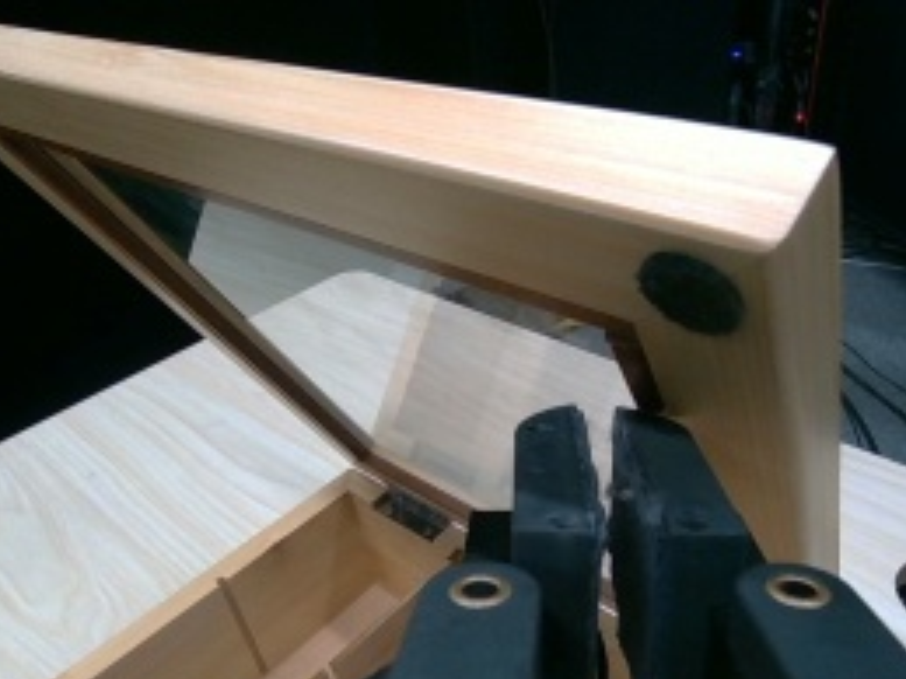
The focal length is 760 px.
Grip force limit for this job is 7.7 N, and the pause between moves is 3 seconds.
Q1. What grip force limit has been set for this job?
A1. The grip force limit is set to 7.7 N.

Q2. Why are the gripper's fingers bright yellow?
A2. They aren't yellow; the gripper's fingers are a dark, blackish colour.

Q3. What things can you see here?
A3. I can see a wooden box with compartments and a raised windowed lid, a metal hinge, a dark round pad, a gripper, a pale wood-grain table and some cables in the background.

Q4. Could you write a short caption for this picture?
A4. A dark robot gripper reaches in beside an open wooden box with a clear window in its top.

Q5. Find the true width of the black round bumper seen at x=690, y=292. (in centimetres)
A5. I'd put it at 1.1 cm.

